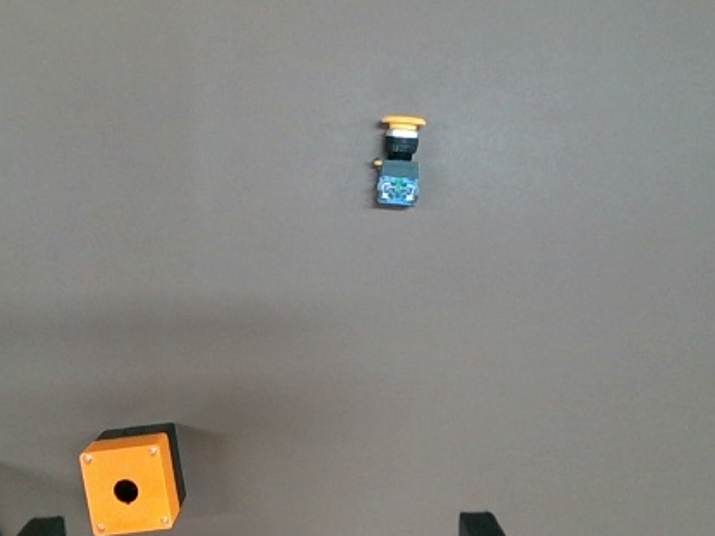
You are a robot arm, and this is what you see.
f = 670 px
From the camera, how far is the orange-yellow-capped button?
586 mm.

